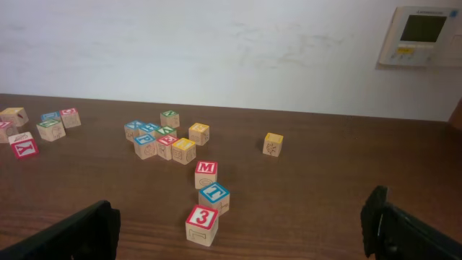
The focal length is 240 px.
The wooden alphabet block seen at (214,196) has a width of 4.3 cm.
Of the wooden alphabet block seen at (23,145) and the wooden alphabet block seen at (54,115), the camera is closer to the wooden alphabet block seen at (23,145).
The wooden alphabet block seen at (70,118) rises 3.0 cm from the table.
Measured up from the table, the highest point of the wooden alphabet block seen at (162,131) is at 3.1 cm.
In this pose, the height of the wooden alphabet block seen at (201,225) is 3.1 cm.
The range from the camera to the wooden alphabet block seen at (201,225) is 26.1 cm.
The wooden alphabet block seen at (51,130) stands 3.0 cm high.
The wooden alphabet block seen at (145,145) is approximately 3.6 cm in width.
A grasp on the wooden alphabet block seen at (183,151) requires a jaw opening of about 3.9 cm.
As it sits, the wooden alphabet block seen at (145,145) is 3.2 cm tall.
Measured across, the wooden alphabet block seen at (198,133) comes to 3.8 cm.
